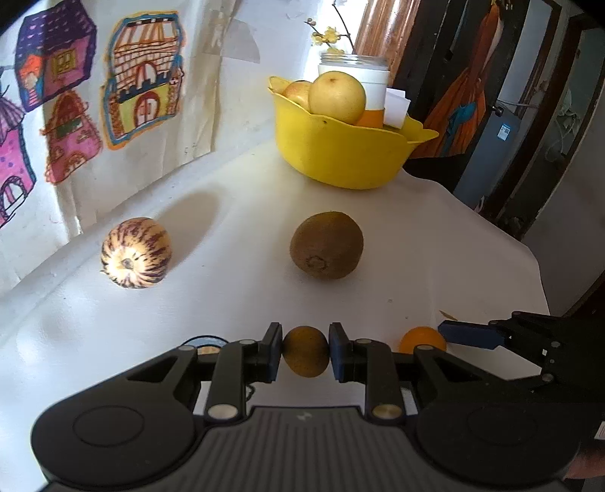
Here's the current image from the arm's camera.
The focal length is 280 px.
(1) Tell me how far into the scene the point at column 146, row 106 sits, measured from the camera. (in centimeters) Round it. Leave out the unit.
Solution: 17
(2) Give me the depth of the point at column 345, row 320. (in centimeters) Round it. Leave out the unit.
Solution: 21
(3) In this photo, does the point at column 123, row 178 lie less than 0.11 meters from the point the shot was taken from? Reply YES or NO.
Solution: NO
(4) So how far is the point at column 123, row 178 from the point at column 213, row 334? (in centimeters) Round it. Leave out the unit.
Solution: 14
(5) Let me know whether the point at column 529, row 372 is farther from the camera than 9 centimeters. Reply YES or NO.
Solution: YES
